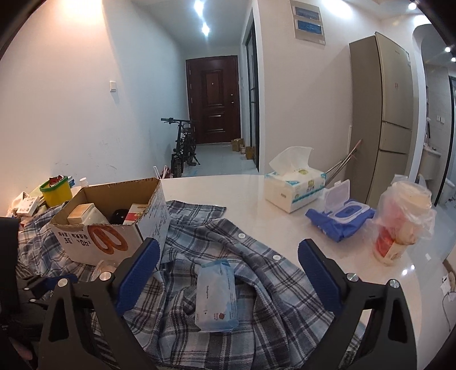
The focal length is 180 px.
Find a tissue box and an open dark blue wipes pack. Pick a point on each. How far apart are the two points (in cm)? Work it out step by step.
Tissue box: at (296, 187), depth ≈ 33.6 cm
Open dark blue wipes pack: at (342, 219), depth ≈ 26.9 cm
Difference in the image plane ≈ 9.2 cm
Depth difference = 33.6 − 26.9 = 6.7 cm
Distance = √(difference in the image plane² + depth difference²) = √(9.2² + 6.7²) = 11.4 cm
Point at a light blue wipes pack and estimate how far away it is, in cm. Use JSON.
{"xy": [217, 296], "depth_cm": 15.3}
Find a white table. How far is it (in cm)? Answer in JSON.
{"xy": [247, 209], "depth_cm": 38.9}
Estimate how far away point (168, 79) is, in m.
2.293
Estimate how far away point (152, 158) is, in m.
1.954
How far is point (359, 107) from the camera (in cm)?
117.8
